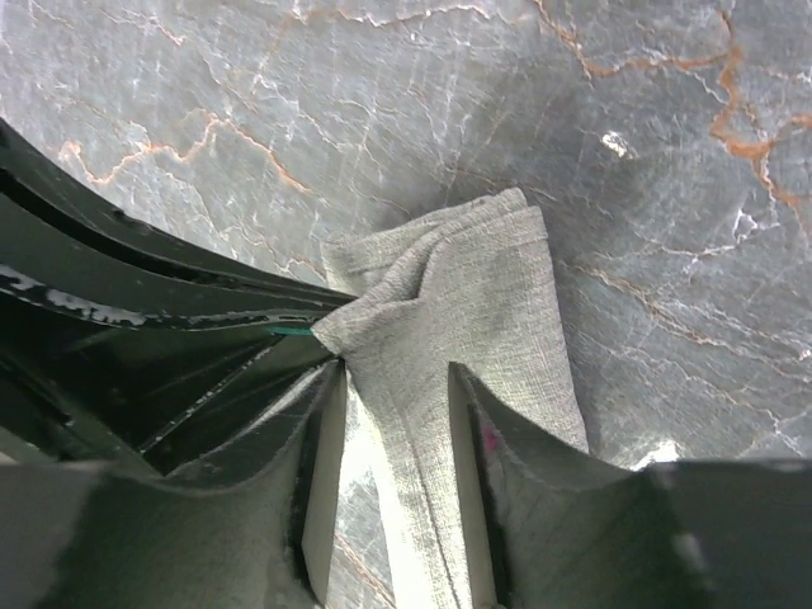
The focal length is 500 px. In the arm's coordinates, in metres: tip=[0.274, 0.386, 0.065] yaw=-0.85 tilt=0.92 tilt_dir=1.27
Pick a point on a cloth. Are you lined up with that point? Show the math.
Cloth: pixel (454, 286)
Going straight down, the gripper lands at: (416, 368)
Offset right in the image ≈ 0.010 m
Offset up in the image ≈ 0.025 m
Image right, in the arm's axes = (cos(yaw), sin(yaw)) = (cos(-0.85), sin(-0.85)) = (0.660, -0.751)
Image up, in the arm's axes = (-sin(yaw), cos(yaw)) = (0.751, 0.660)
Move = offset right * image right + offset up * image up = 0.010 * (0.660, -0.751) + 0.025 * (0.751, 0.660) = (0.025, 0.009) m
New position = tip + move = (0.274, 0.386) + (0.025, 0.009) = (0.299, 0.395) m
Distance to move = sqrt(0.025^2 + 0.009^2) = 0.027 m
Lined up (within 0.02 m)? 0.027 >= 0.02, so no
